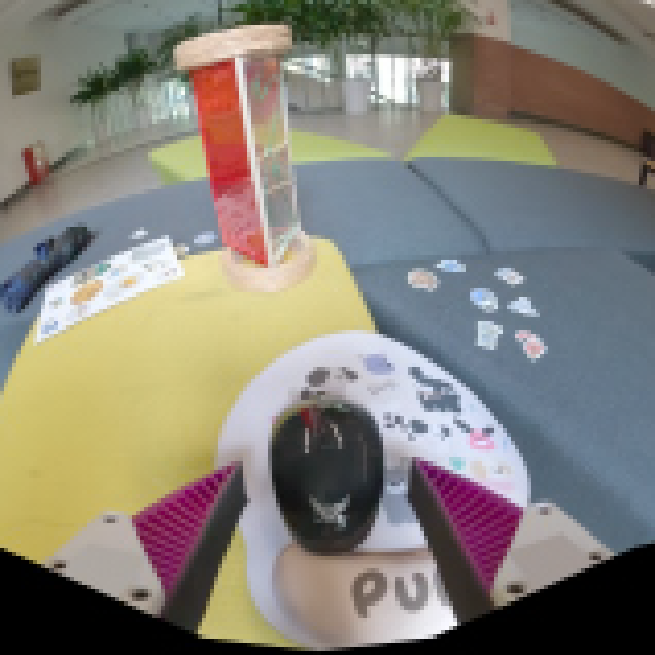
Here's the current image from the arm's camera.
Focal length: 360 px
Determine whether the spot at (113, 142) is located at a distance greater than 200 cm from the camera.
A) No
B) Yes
B
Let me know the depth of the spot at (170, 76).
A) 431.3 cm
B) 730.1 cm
A
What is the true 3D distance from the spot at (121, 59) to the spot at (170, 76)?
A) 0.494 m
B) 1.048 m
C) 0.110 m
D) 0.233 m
B
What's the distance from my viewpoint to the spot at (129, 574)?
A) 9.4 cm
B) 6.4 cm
B
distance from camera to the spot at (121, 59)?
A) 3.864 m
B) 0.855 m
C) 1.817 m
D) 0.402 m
A
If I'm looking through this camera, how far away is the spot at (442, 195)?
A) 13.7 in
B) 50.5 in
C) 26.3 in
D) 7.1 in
C
